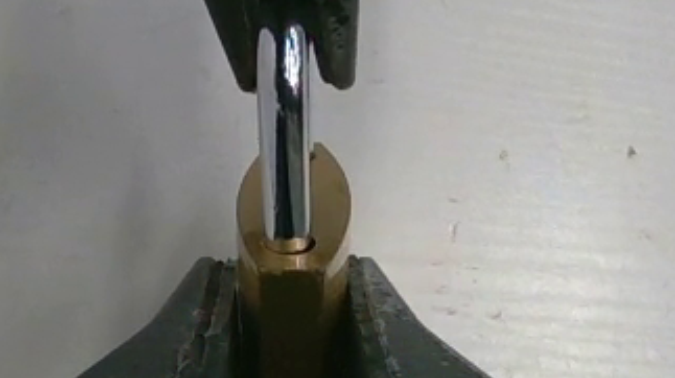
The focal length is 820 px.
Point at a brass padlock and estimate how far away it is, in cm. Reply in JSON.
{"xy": [291, 193], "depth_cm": 11.4}
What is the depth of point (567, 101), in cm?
18.7
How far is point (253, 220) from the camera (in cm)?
12.0
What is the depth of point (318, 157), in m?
0.122
